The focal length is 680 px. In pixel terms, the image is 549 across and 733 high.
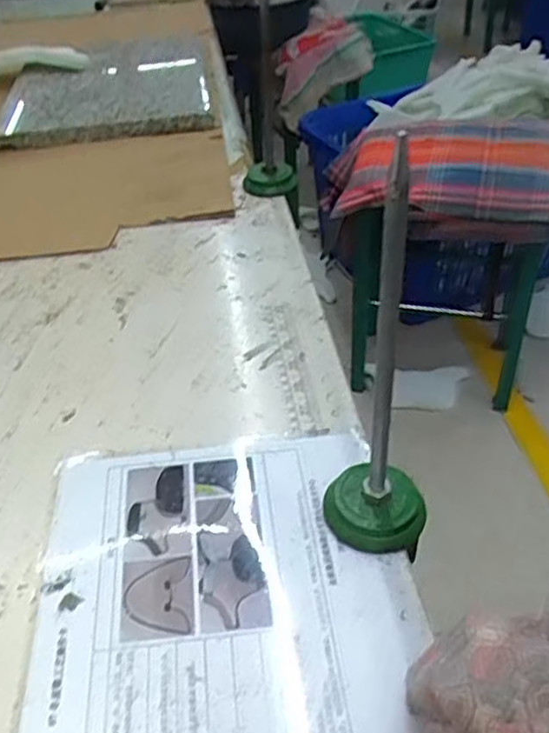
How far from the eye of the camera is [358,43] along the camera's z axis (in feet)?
5.813

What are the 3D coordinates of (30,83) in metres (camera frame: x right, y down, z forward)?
(-0.374, -0.434, 1.026)

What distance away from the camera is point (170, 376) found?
0.535 metres

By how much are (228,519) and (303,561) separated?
5.4 centimetres

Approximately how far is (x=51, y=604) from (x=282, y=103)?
180.6 centimetres

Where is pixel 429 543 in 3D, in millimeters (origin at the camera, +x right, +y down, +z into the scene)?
(278, 316, 1238)

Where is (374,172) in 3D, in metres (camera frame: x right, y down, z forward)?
(0.176, -0.340, 1.199)

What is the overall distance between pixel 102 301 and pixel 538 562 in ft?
3.049

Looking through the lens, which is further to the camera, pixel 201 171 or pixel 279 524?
pixel 201 171

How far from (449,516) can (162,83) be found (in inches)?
33.86

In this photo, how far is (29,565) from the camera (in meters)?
0.407

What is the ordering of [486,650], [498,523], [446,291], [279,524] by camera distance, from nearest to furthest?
[486,650], [279,524], [498,523], [446,291]

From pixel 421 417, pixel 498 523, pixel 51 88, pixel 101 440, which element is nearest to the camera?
pixel 101 440

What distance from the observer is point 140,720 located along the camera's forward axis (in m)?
0.340

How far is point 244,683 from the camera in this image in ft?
1.153

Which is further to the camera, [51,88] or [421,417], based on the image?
[421,417]

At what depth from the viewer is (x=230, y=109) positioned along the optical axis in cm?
96.2

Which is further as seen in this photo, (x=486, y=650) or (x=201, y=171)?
(x=201, y=171)

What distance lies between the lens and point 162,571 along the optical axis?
40.2 cm

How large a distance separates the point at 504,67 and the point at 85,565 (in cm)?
181.3

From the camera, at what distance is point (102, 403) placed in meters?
0.513

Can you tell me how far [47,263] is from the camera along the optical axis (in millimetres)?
665

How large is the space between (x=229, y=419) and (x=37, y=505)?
0.469 feet
